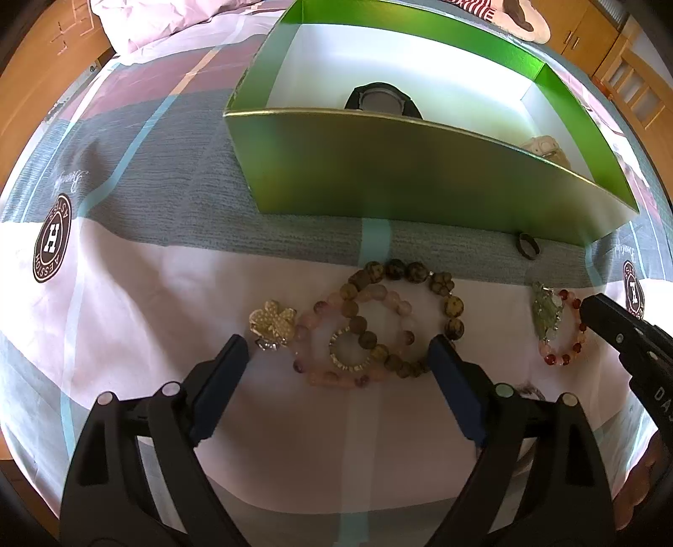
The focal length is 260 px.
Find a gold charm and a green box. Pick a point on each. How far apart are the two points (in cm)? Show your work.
Gold charm: at (272, 323), depth ≈ 11.2 cm
Green box: at (309, 158), depth ≈ 9.4 cm
Gap in the image plane ≈ 7.0 cm
Depth gap = 11.2 − 9.4 = 1.8 cm
Straight-line distance = √(gap in the image plane² + depth gap²) = √(7.0² + 1.8²) = 7.2 cm
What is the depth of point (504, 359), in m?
0.121
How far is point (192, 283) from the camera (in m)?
0.123
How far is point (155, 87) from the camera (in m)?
0.182
